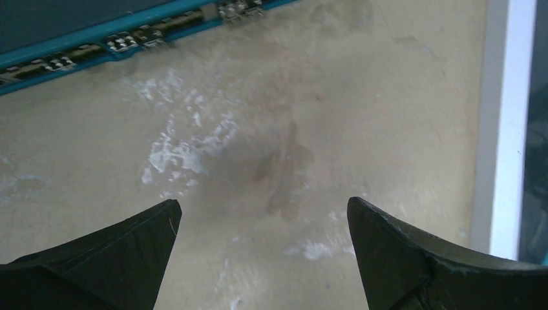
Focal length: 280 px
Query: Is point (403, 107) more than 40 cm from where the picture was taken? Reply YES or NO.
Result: NO
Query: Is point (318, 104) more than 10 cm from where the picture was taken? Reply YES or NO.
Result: YES
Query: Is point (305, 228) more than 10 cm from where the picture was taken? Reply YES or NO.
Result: YES
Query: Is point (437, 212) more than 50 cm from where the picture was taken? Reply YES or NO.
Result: NO
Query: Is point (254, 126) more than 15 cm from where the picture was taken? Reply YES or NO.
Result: YES
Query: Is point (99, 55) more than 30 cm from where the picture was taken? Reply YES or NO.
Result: NO
